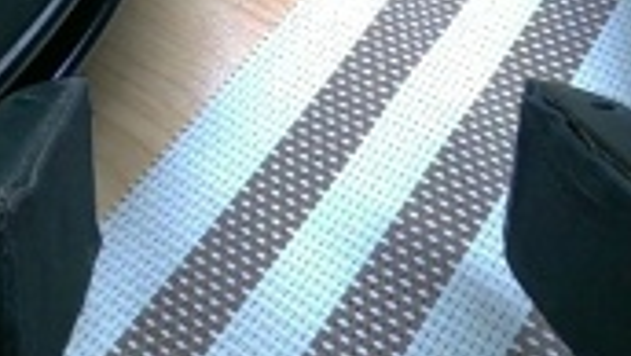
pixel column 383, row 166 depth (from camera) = 12.9 cm
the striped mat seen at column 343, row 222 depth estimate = 12.4 cm
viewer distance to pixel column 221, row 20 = 14.5 cm
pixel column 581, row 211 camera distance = 8.2 cm
